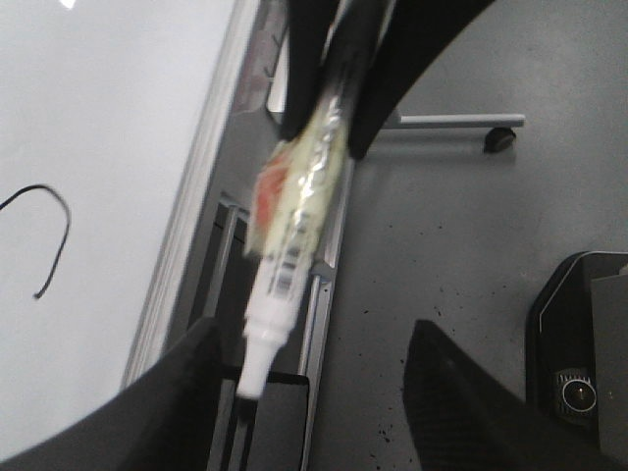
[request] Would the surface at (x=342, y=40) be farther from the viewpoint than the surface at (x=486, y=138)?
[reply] Nope
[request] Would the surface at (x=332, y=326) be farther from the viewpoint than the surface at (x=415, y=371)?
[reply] Yep
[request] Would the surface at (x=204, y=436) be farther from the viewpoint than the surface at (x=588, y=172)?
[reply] Nope
